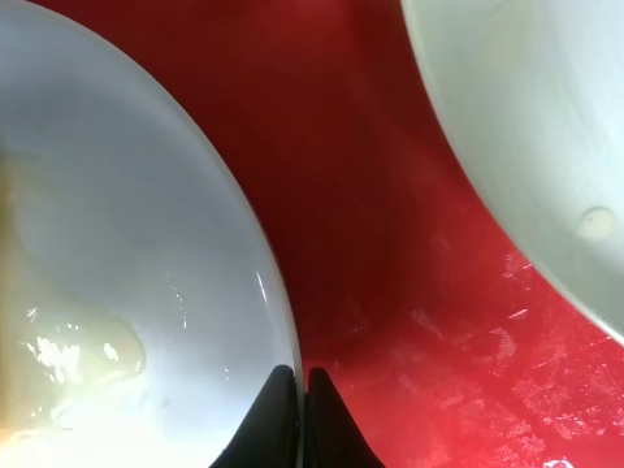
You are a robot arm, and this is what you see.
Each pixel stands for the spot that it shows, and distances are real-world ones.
The spot at [334, 369] and the spot at [394, 430] sit about 2.1 centimeters from each other.
The camera is separated from the spot at [395, 147] by 9.5 centimeters.
The distance from the camera to the spot at [215, 342] is 11.2 centimeters.
The camera sees the spot at [550, 352] at a depth of 9.3 centimeters.
The range from the camera to the spot at [445, 212] is 9.4 centimeters.
In this image, the depth of the spot at [334, 369] is roughly 10.8 centimeters.
